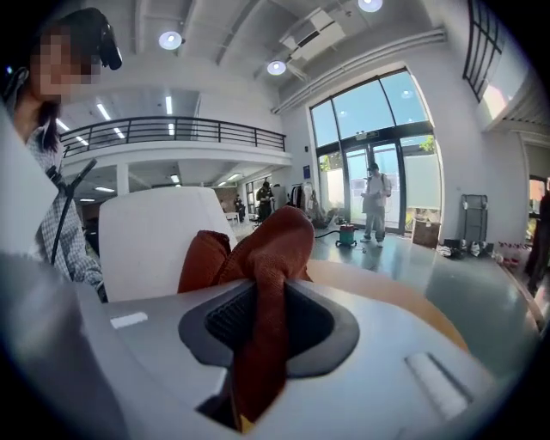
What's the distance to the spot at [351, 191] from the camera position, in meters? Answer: Around 3.27 m.
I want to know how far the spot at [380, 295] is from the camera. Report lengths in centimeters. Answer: Around 33 cm.
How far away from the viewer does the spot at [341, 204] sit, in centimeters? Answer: Around 358 cm.
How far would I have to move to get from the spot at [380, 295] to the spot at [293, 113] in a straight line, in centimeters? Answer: Around 545 cm.
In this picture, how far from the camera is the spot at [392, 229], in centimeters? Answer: Around 246 cm.
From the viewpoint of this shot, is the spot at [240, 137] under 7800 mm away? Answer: Yes.
